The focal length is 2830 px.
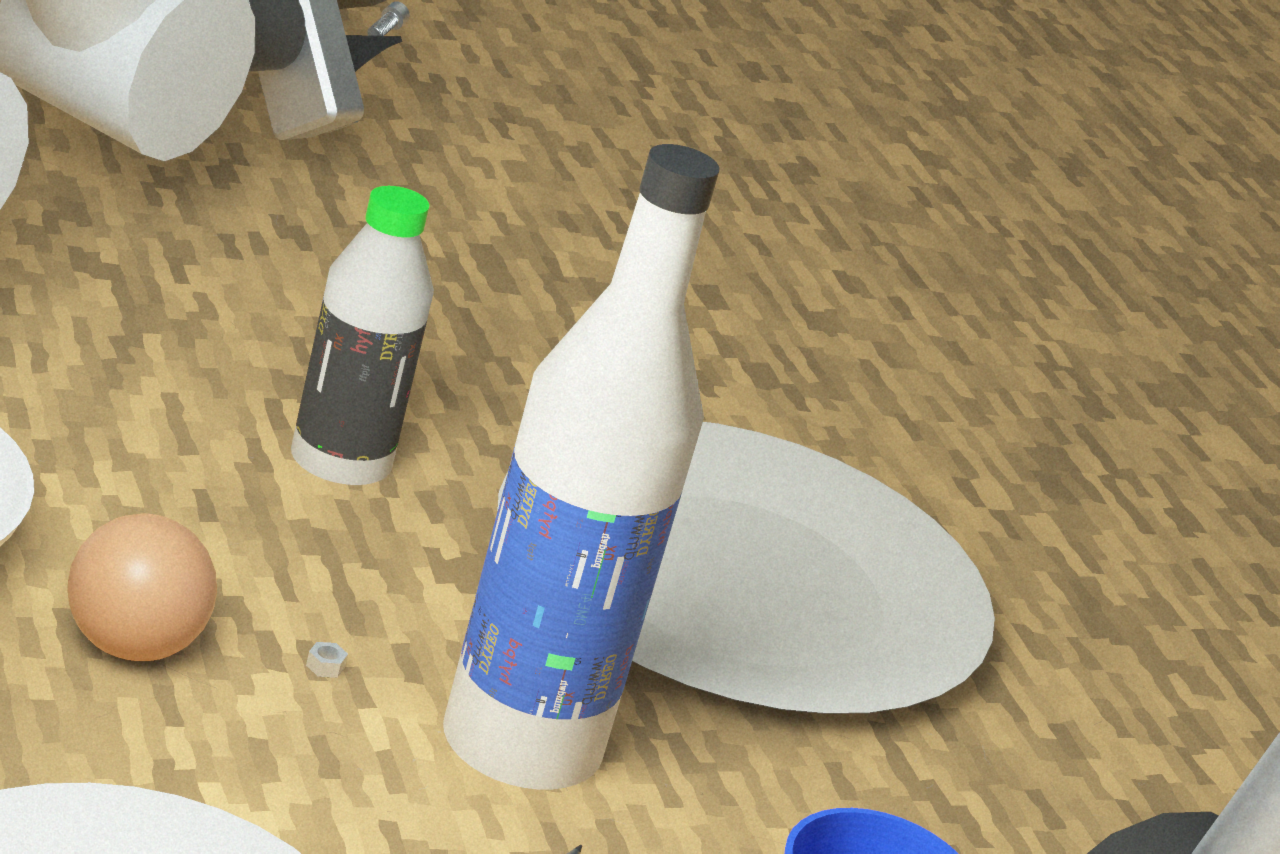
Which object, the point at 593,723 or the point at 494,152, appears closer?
the point at 593,723

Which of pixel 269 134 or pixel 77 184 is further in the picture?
pixel 269 134

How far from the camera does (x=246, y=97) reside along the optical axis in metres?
1.838

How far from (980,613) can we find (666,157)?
0.407 metres

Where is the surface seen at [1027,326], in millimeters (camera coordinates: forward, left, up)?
(1830, -250, 65)

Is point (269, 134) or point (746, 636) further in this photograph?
point (269, 134)

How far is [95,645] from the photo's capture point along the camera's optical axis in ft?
4.188

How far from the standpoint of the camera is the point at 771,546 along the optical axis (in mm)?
1507

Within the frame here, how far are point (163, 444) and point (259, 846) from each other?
1.092 ft

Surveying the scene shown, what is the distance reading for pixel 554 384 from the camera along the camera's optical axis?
120.1 centimetres

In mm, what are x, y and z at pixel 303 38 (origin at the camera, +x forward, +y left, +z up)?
(1674, 199, 230)

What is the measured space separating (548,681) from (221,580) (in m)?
0.199

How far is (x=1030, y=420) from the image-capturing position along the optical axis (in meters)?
1.716

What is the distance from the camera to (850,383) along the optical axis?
5.578ft

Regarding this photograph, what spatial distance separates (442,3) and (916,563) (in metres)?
0.726

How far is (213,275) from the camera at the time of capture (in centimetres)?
162.1

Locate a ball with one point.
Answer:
(142,587)

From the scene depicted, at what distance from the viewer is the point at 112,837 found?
1.166m

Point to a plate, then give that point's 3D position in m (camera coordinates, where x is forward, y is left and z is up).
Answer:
(808, 585), at (1.482, -0.088, -0.083)
